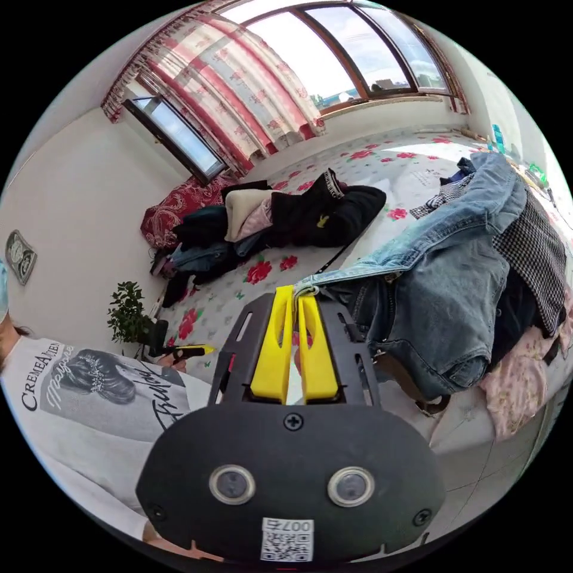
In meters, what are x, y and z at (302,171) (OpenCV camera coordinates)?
(0.124, -1.080, 1.266)

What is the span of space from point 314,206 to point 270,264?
0.333m

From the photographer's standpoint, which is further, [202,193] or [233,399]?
[202,193]

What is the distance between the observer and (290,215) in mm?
622

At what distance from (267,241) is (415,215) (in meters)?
0.662

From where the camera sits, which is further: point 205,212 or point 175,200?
point 175,200

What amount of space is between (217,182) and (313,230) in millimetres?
1605

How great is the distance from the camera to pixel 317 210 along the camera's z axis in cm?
52.8

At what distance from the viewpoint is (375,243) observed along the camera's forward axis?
517 mm

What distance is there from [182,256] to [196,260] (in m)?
0.114

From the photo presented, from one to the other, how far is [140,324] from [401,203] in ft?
5.108

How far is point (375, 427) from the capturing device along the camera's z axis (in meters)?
0.040

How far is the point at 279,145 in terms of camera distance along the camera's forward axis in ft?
4.140

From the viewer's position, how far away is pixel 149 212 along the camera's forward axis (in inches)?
47.52

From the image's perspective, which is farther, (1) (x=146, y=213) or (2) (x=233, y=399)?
(1) (x=146, y=213)

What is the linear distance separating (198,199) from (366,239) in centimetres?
159.6

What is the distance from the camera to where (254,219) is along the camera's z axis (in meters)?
0.734

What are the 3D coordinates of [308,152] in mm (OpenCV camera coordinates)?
(196, -1384, 1308)

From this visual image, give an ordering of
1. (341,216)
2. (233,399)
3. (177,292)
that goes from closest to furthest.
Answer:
(233,399) < (341,216) < (177,292)

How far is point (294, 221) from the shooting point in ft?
1.970

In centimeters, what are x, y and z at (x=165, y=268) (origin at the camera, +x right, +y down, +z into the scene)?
(-114.0, -22.6, 130.1)

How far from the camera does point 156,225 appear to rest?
3.828ft

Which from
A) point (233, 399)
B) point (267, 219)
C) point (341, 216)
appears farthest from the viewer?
point (267, 219)
